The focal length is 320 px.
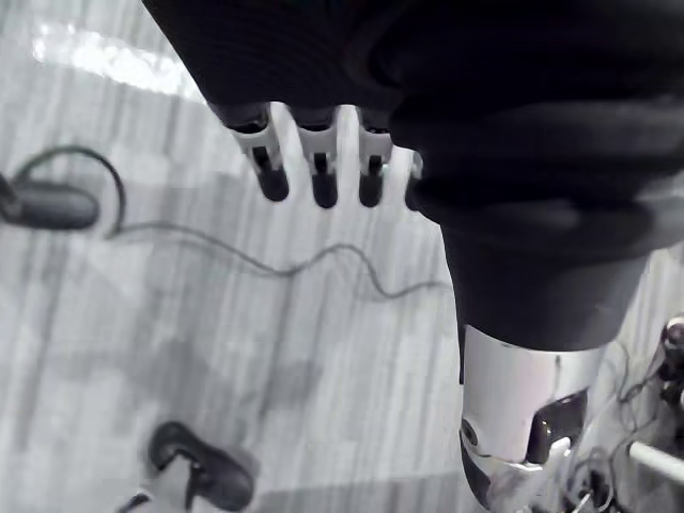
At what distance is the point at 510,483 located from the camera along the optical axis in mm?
114

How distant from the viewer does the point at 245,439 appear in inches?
24.06

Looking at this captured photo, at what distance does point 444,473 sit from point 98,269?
0.892 meters

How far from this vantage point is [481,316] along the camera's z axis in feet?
0.258

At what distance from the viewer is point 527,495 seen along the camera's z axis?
120 mm

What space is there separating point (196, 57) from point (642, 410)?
70.25 inches

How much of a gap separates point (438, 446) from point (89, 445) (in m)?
0.734

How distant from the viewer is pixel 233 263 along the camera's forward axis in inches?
23.02

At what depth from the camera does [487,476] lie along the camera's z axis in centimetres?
11.9

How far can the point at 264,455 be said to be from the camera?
2.063 ft

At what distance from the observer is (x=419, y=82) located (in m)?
0.057

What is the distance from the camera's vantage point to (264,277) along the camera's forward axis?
0.610 metres

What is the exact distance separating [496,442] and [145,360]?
58.6cm

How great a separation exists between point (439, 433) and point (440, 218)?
35.23 inches

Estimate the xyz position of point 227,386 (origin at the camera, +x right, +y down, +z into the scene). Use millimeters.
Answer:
(-229, 217, 591)

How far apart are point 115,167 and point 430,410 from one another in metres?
0.822

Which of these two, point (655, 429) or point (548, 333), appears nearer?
point (548, 333)

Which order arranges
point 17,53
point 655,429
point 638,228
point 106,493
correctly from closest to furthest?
point 638,228 → point 17,53 → point 106,493 → point 655,429

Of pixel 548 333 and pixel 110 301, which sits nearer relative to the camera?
pixel 548 333

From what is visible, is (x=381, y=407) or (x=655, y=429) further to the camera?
(x=655, y=429)

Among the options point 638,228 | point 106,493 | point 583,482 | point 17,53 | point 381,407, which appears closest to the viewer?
point 638,228

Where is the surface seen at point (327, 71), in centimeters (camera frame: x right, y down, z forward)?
(-0.5, -4.4, 7.2)

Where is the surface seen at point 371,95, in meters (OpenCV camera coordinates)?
(0.005, -0.041, 0.077)
